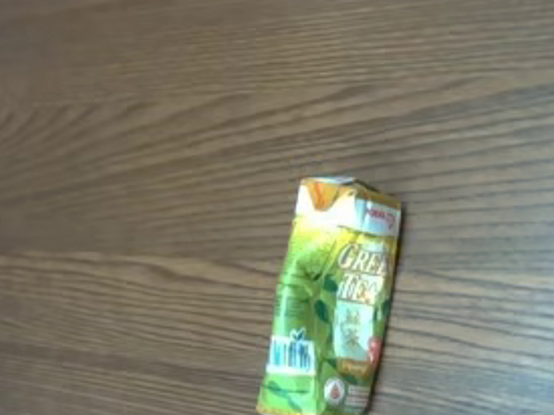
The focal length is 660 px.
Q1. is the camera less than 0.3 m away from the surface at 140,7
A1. nope

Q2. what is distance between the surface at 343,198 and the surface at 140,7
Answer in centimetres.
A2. 29.5

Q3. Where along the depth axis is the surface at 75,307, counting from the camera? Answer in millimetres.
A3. 514

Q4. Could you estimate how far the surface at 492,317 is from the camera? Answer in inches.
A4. 13.8

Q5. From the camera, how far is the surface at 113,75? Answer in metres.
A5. 0.552

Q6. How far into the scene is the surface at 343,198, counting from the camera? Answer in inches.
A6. 13.7

